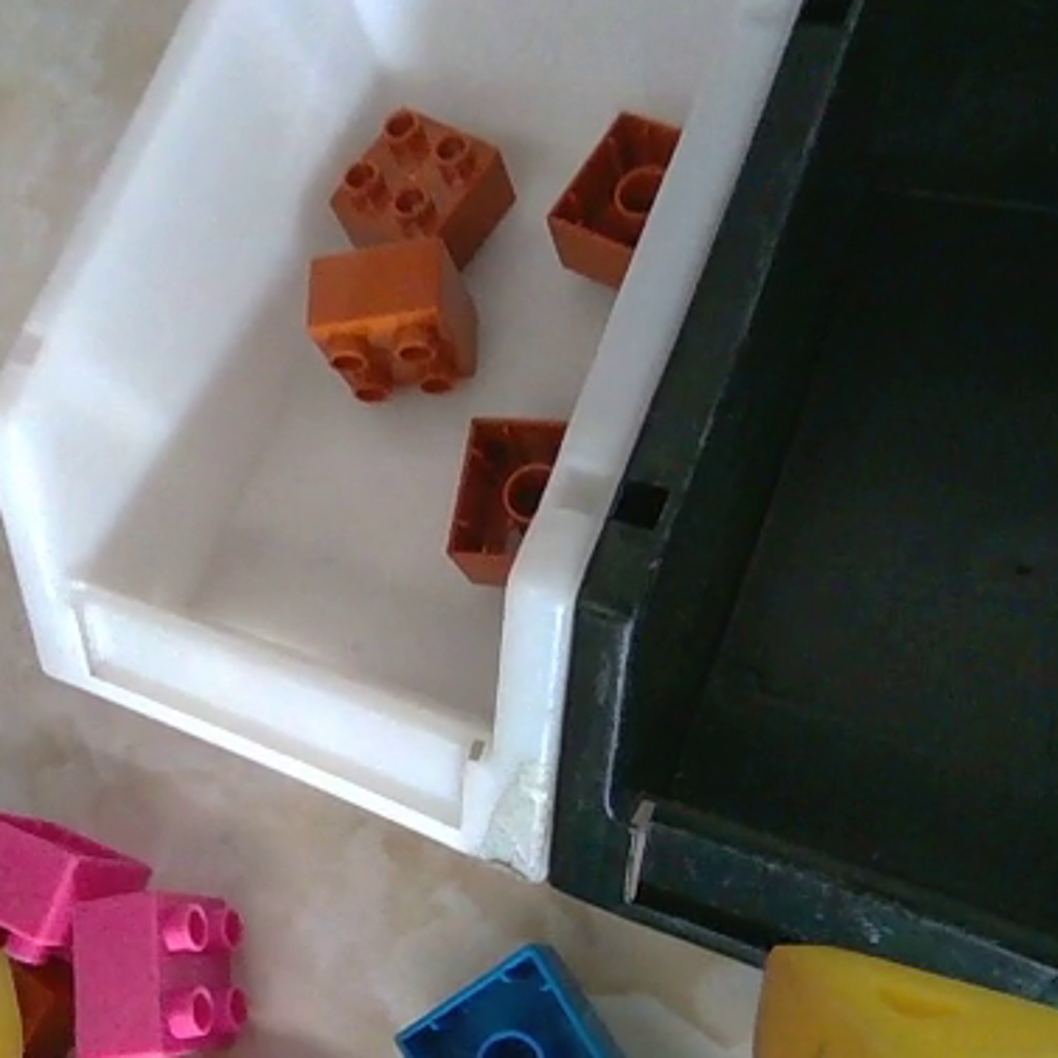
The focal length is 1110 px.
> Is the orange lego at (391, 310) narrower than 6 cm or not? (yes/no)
yes
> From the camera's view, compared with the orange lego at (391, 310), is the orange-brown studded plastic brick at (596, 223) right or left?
right
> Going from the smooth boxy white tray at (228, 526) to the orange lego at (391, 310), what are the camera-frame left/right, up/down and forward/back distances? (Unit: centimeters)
4.0 right, 4.5 up, 3.5 back
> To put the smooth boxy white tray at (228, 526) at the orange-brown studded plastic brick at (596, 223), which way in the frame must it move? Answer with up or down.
up
